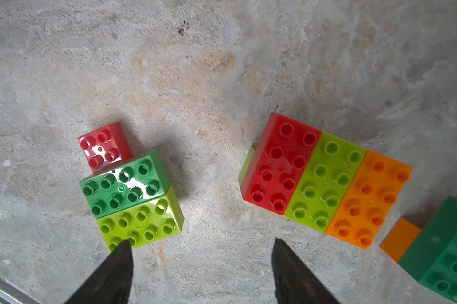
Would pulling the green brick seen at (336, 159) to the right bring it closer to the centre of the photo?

no

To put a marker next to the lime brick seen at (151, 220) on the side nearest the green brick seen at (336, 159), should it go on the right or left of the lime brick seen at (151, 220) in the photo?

right

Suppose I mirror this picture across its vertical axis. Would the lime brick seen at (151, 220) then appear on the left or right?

right

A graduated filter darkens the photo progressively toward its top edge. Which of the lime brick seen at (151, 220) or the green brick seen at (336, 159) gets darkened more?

the green brick

